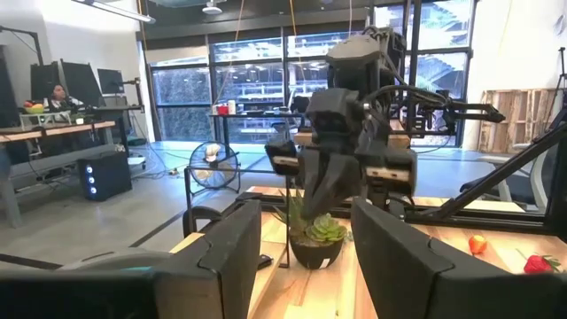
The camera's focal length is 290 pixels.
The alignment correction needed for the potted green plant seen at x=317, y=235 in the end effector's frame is 5 centimetres right and 24 centimetres down.
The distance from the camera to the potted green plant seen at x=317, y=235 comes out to 51 centimetres.
